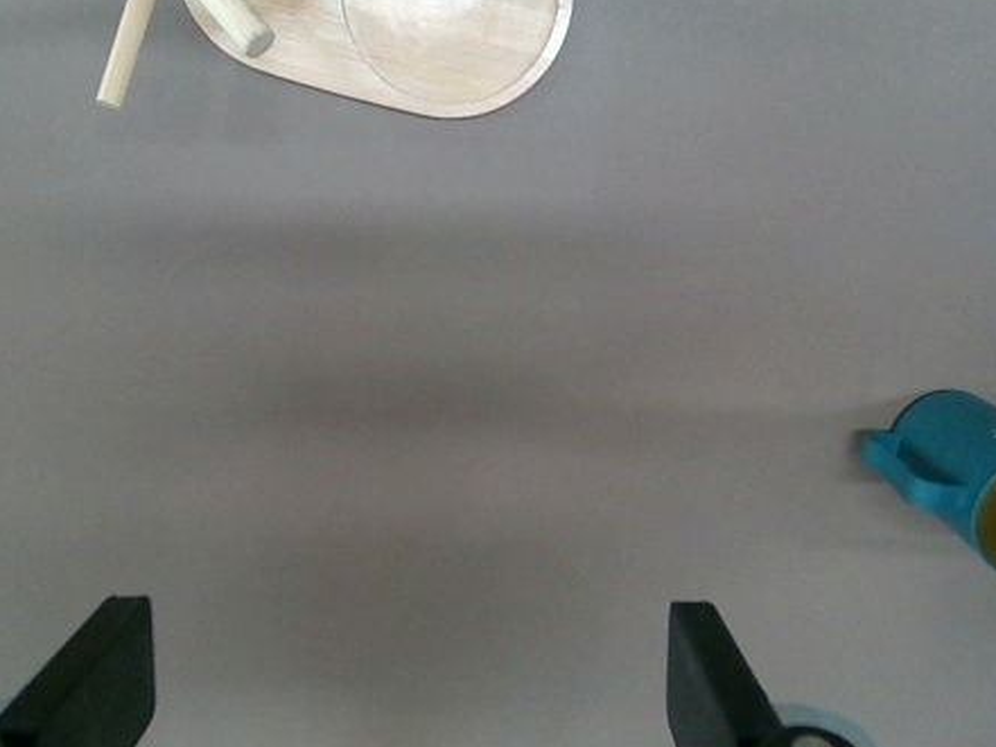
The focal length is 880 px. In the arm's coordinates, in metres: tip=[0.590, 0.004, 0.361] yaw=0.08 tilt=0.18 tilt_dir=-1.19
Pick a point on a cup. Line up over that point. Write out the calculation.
Cup: at (963, 459)
Spot straight below the gripper: (416, 231)
Offset right in the picture ≈ 0.308 m
Offset up in the picture ≈ -0.128 m
Picture right, in the arm's axes = (cos(yaw), sin(yaw)) = (cos(0.08), sin(0.08)) = (0.997, 0.080)
Picture up, in the arm's axes = (-sin(yaw), cos(yaw)) = (-0.080, 0.997)
Move = offset right × picture right + offset up × picture up = 0.308 × (0.997, 0.080) + (-0.128) × (-0.080, 0.997) = (0.317, -0.103) m
Target = tip + move = (0.590, 0.004) + (0.317, -0.103) = (0.907, -0.099) m
Distance to move = √(0.317² + (-0.103)²) = 0.333 m
Lined up before moving (within 0.02 m)? 0.333 ≥ 0.02, so no
